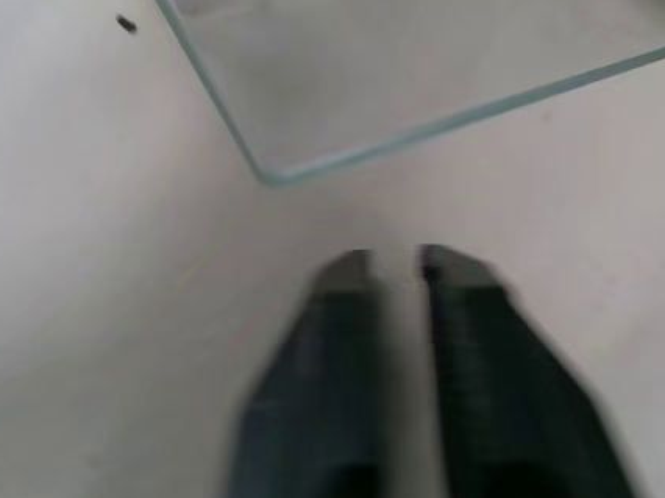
Estimate the distance from the camera to the spot at column 33, row 49.
~12.5 cm
Camera distance of the spot at column 94, row 247?
~10.6 cm
I want the depth gap: how far behind the spot at column 186, row 320 is the spot at column 258, row 3?
~3.6 cm
Tell me the distance from the viewpoint to the spot at column 167, row 266.
~10.4 cm
what is distance between the spot at column 33, row 49 and the spot at column 74, row 370
~6.9 cm
Taking 6 cm as the threshold, is the spot at column 417, row 256 beyond it from the camera?
yes
Check whether the distance from the camera to the spot at column 74, row 370 is below 6 cm.
no
Length of the straight line joining the spot at column 258, row 3 and the spot at column 186, row 320?
~7.5 cm
